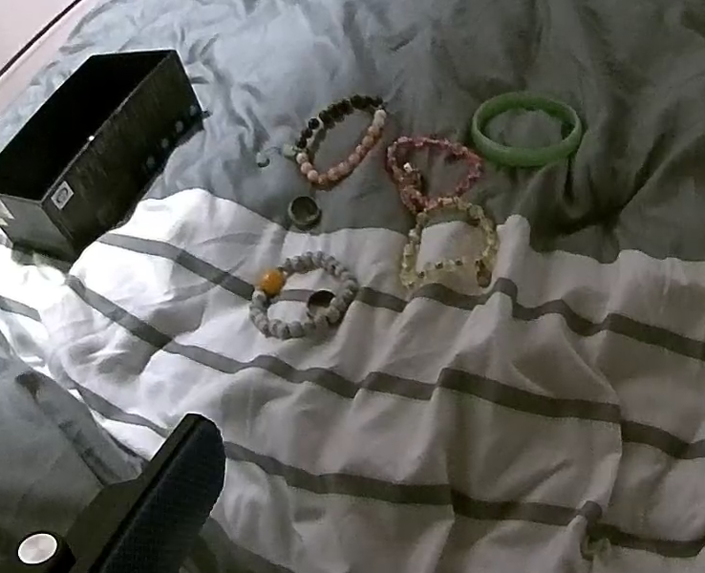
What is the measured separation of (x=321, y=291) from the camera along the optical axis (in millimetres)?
342

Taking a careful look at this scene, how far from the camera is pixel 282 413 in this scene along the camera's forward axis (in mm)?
298

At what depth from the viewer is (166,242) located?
36.8 centimetres

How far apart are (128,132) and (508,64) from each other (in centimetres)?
29.5

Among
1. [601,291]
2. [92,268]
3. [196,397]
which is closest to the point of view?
[601,291]

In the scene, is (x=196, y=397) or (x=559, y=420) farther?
(x=196, y=397)

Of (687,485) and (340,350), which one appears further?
(340,350)

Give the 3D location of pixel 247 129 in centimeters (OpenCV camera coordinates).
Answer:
(-8.0, -11.4, 42.1)

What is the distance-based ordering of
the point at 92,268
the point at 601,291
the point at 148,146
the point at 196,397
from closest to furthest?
the point at 601,291 < the point at 196,397 < the point at 92,268 < the point at 148,146

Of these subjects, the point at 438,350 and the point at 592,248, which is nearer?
the point at 438,350

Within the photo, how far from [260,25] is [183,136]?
146 mm

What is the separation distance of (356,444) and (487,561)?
80 mm

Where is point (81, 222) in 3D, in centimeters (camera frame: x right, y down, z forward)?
(-20.2, -4.4, 40.2)

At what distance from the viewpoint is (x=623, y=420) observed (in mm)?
256

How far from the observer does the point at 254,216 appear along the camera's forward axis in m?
0.379

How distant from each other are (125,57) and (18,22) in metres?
2.061

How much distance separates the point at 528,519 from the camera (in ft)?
0.792

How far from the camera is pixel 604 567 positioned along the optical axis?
0.223 m

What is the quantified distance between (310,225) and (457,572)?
232 millimetres

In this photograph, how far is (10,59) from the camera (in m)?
1.968

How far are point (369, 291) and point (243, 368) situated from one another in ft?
0.271

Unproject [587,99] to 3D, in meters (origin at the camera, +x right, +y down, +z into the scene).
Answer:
(0.158, -0.129, 0.366)

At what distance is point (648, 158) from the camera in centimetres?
33.0
